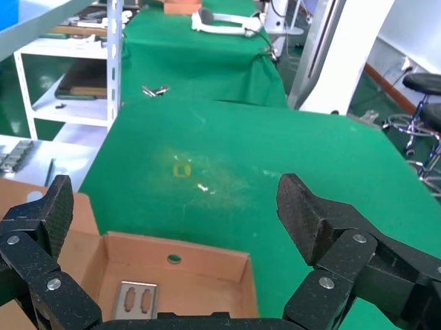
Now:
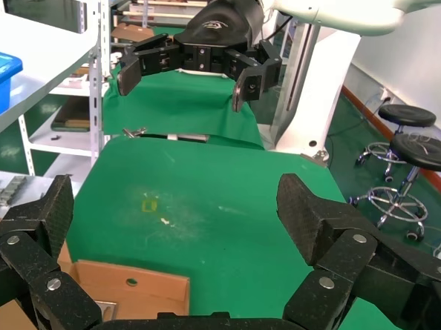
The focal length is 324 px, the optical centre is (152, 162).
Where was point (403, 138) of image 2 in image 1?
[435, 107]
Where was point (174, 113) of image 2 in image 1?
[191, 77]
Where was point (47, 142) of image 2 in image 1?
[52, 110]
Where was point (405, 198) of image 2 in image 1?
[431, 172]
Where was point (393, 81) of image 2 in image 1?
[416, 48]
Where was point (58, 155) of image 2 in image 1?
[64, 124]
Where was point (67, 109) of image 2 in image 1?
[71, 77]
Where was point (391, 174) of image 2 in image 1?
[413, 147]
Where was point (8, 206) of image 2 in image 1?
[14, 173]
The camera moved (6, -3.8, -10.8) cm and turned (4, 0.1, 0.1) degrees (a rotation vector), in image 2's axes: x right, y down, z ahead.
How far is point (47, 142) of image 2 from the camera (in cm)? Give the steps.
In image 1: (52, 110)
Lens distortion: small
With the camera's turn undone = (52, 110) rotated by (-4, -0.1, -0.1) degrees = (52, 133)
Disparity in y = 133 - 142 = -9 px, too small to triangulate
Depth by eye ~ 180.6 cm
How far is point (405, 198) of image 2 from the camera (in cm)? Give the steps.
In image 1: (431, 172)
Lens distortion: too large to triangulate
Depth by eye ~ 197.5 cm
